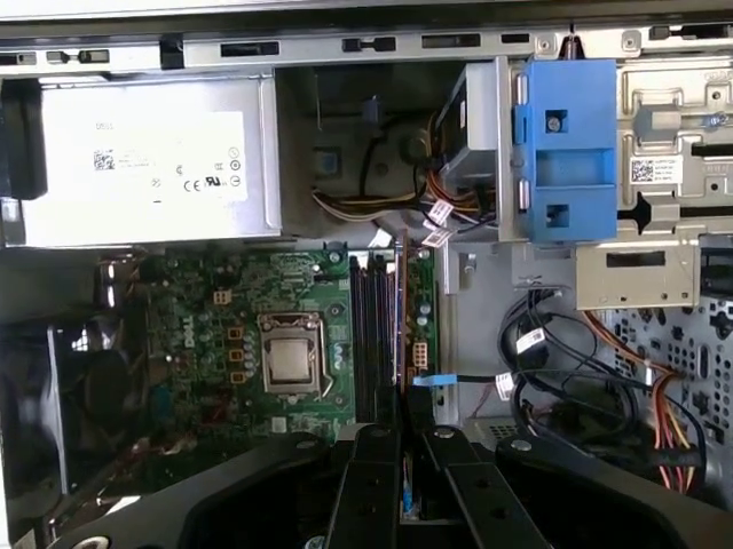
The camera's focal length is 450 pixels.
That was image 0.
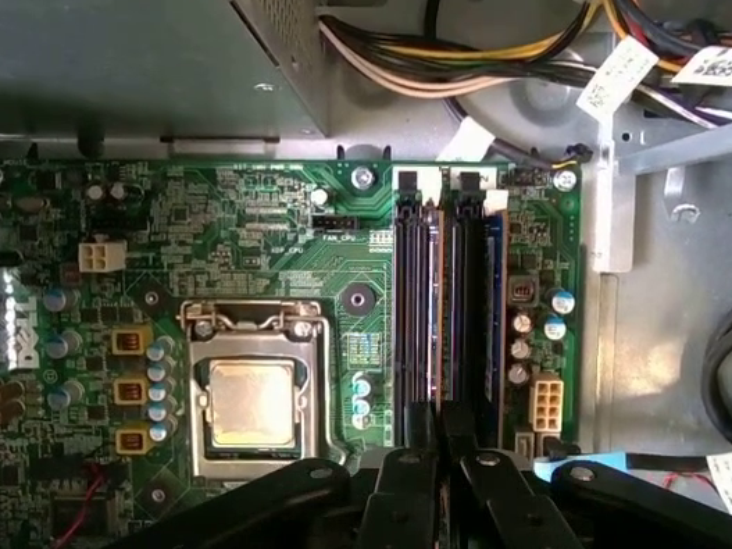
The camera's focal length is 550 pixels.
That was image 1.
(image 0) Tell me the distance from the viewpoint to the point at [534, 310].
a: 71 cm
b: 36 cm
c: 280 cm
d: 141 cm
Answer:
b: 36 cm
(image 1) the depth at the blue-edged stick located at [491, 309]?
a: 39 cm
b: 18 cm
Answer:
b: 18 cm
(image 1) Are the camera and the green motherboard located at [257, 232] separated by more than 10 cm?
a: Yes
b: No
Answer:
a: Yes
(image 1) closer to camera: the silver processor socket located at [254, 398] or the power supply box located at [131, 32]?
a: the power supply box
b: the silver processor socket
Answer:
a: the power supply box
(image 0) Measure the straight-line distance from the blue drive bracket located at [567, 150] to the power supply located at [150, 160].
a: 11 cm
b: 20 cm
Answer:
b: 20 cm
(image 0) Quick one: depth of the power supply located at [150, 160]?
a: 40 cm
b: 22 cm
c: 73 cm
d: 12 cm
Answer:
b: 22 cm
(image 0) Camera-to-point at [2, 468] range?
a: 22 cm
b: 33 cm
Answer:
a: 22 cm
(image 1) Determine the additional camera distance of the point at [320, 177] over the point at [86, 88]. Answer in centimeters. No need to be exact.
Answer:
6 cm
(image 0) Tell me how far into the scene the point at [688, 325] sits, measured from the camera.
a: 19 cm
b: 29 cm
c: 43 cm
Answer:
b: 29 cm
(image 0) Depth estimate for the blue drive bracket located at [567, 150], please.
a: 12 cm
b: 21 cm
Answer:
b: 21 cm
